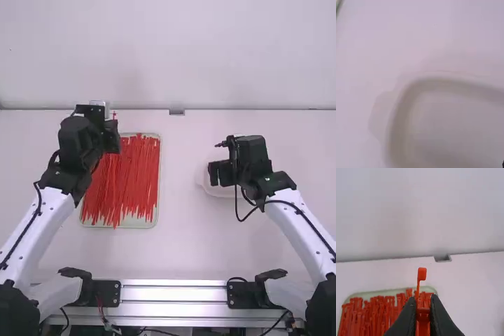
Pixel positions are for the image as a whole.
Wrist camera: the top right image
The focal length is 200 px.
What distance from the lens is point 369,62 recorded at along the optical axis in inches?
11.99

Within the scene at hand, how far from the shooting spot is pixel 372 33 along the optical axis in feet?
1.048

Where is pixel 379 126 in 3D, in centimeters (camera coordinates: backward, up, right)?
(-27.5, -6.1, -5.9)

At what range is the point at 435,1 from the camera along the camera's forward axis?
1.084 feet

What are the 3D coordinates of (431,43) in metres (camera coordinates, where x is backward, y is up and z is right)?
(-0.308, 0.062, 0.017)

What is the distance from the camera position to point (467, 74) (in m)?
0.289

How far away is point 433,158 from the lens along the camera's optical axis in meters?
0.258

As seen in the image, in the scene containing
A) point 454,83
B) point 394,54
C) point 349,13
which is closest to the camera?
point 454,83

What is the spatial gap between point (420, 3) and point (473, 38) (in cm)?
10.7

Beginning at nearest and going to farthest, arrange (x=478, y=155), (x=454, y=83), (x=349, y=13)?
1. (x=478, y=155)
2. (x=454, y=83)
3. (x=349, y=13)

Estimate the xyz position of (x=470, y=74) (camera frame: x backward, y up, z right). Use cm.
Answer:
(-28.9, 1.4, 7.4)

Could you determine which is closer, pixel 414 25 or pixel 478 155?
pixel 478 155

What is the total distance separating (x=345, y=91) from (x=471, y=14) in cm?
23.3

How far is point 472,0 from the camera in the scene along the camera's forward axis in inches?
12.85

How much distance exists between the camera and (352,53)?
1.019ft

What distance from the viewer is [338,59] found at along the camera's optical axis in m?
0.309

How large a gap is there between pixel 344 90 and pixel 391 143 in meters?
0.109

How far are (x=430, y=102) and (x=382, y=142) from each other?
0.288ft

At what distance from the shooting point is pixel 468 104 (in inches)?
10.88

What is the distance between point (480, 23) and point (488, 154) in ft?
0.643

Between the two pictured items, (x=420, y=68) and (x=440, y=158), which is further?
(x=420, y=68)

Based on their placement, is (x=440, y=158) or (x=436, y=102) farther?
(x=436, y=102)

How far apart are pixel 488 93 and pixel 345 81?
0.699 ft
